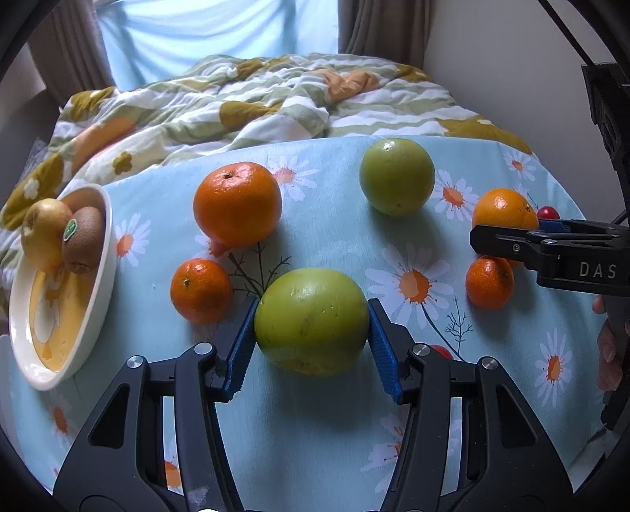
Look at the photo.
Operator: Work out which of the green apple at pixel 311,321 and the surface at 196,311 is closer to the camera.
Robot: The green apple at pixel 311,321.
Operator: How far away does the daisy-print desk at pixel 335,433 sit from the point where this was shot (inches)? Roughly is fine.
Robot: About 4 inches.
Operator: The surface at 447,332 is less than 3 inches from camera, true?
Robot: No.
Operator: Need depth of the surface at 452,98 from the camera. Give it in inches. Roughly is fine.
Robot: About 24 inches.
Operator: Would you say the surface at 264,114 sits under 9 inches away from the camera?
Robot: No.
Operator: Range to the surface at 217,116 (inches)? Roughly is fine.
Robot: About 20 inches.
